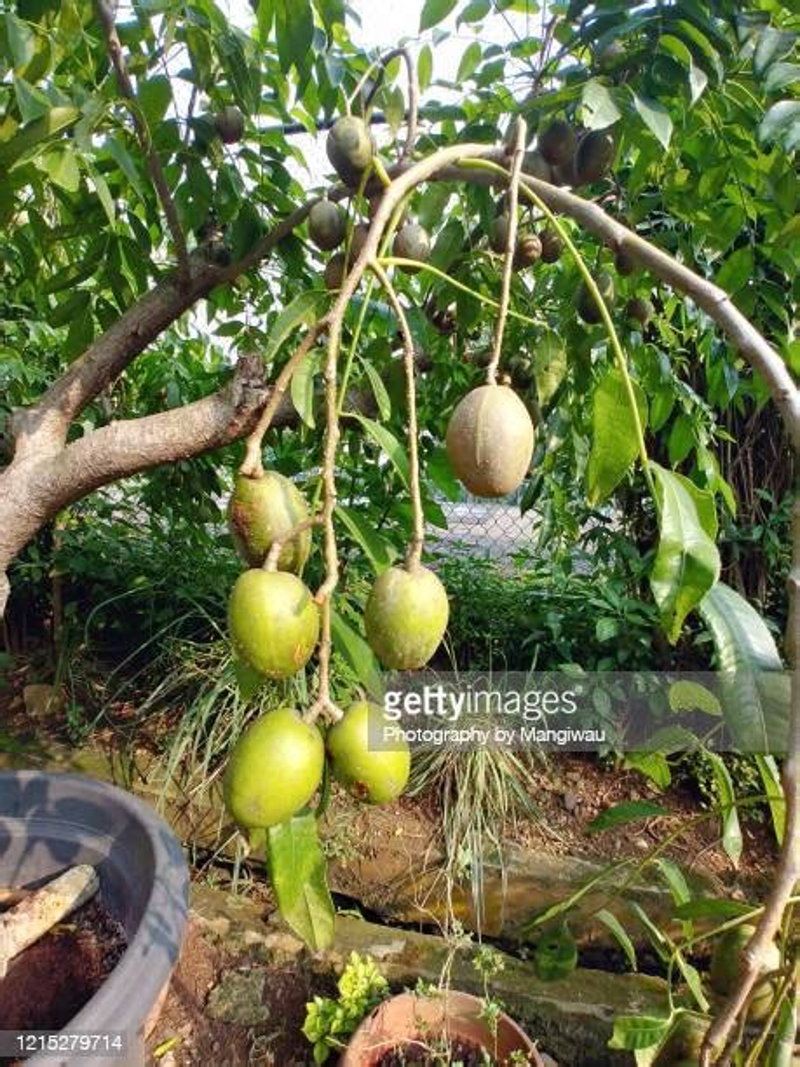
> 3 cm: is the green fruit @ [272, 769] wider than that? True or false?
true
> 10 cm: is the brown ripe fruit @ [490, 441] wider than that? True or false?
false
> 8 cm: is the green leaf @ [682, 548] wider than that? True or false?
false
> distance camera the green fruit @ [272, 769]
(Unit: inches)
21 in
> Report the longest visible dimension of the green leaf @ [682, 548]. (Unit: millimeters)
96 mm
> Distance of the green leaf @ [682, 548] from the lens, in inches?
22 in
